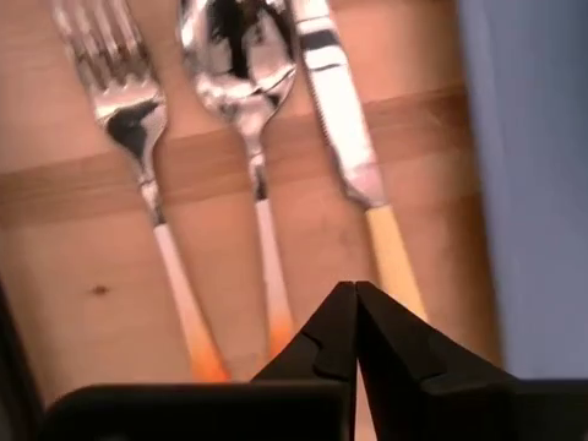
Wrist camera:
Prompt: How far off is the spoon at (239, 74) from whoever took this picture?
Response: Approximately 15.8 cm

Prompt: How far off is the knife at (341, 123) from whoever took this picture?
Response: Approximately 16.1 cm

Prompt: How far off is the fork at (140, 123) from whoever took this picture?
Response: Approximately 16.0 cm

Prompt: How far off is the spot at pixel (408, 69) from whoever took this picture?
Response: Approximately 16.1 cm

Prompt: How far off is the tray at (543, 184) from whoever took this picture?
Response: Approximately 16.8 cm

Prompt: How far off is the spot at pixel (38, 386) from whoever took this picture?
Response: Approximately 17.3 cm

